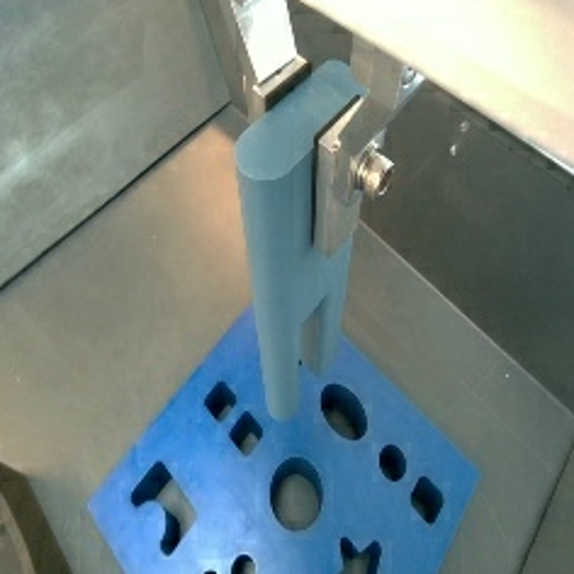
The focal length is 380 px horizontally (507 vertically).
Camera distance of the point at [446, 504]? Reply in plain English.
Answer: About 12 inches.
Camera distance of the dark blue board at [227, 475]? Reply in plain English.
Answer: About 12 inches.
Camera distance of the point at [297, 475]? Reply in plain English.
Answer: About 14 inches.
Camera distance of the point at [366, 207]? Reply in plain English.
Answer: About 19 inches.
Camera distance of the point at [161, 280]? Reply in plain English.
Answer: About 18 inches.
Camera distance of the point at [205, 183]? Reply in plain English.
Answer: About 20 inches.
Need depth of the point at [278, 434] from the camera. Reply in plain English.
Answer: Roughly 13 inches from the viewpoint.
